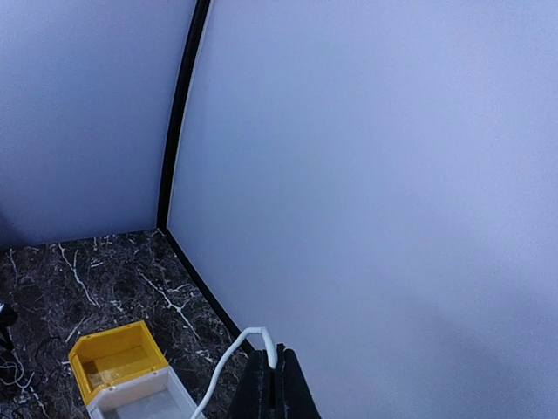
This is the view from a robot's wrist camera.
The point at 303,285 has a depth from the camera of 54.0cm.
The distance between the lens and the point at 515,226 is 26.7cm.
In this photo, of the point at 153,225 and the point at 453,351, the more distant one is the point at 153,225.
